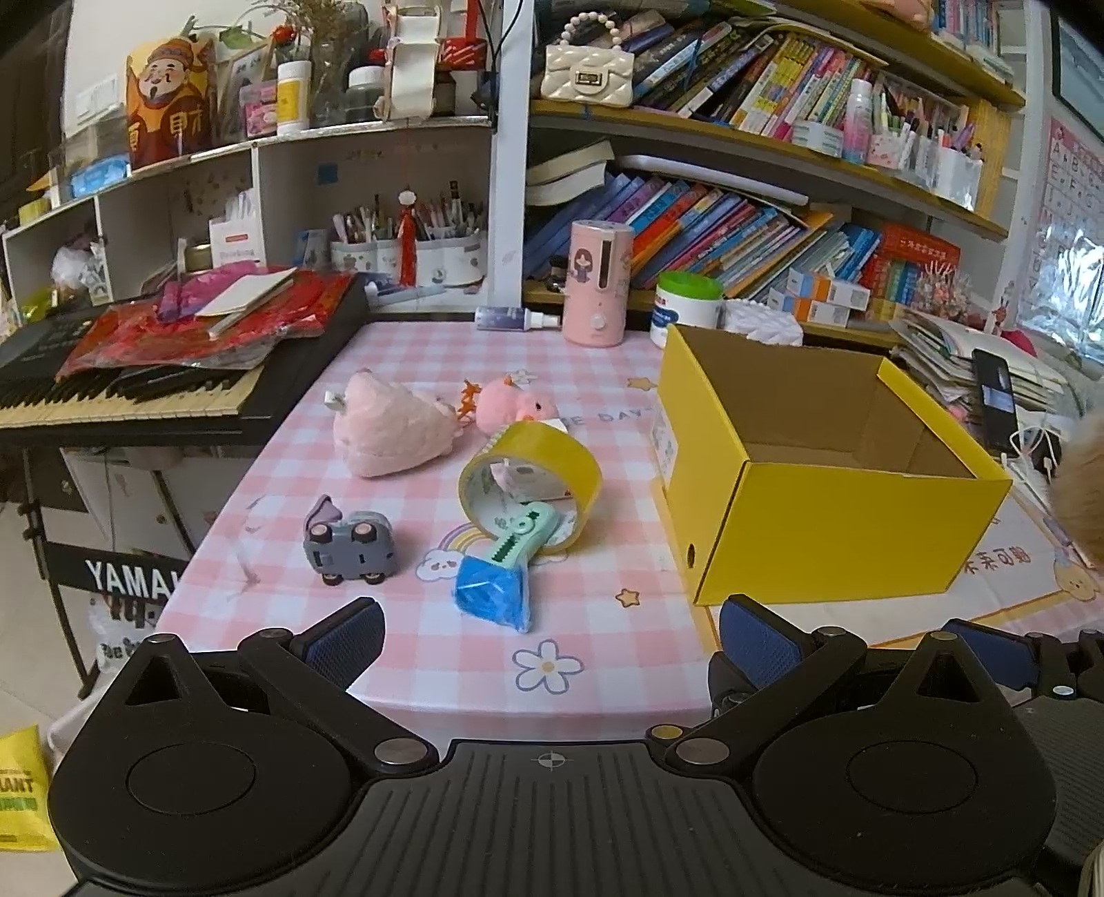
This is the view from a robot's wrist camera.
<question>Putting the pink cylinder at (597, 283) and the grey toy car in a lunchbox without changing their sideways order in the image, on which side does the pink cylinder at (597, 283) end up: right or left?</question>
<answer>right</answer>
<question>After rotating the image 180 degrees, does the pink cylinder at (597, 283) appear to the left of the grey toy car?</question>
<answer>yes</answer>
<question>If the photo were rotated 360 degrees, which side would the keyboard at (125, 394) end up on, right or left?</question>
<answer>left</answer>
